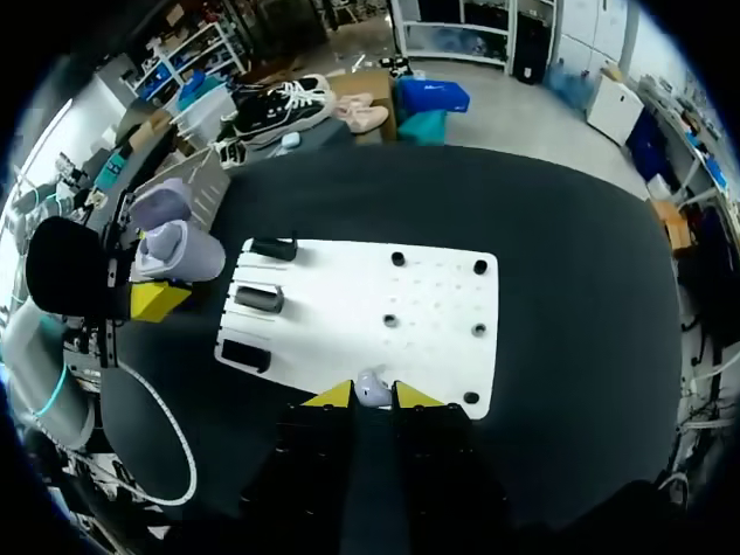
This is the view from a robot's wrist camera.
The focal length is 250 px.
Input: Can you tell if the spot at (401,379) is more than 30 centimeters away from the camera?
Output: no
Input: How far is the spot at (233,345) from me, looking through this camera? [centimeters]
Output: 22.2
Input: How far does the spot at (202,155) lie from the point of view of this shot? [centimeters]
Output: 31.8
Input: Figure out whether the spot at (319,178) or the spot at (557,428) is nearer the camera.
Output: spot at (557,428)
